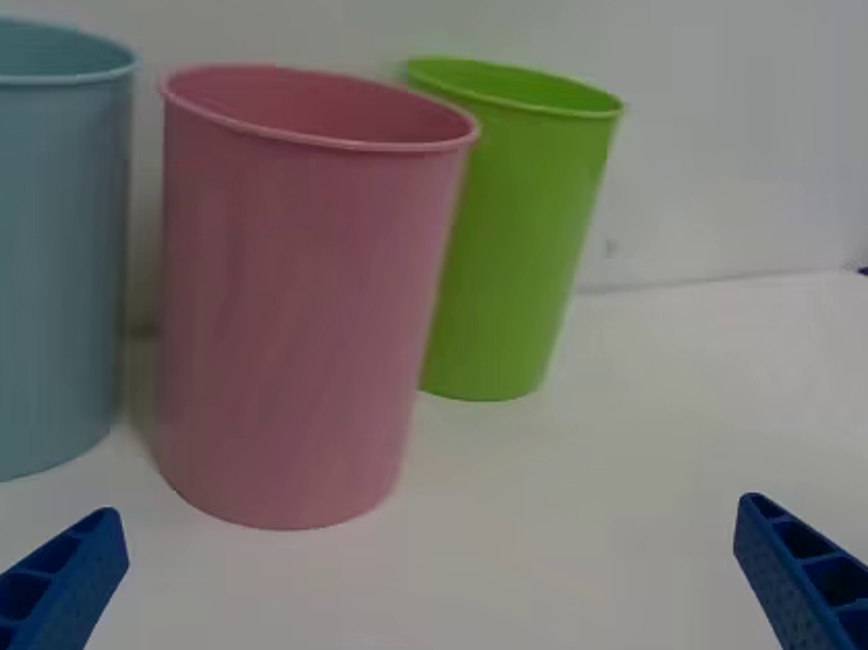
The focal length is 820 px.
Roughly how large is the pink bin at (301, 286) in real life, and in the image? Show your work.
Actual span ~ 26.8 cm
Edge pixels: (238, 525), (328, 74)
Apparent span = sqrt((328 - 238)**2 + (525 - 74)**2) = 460 px
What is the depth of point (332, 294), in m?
0.388
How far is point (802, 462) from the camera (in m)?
0.595
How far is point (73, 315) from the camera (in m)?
0.431
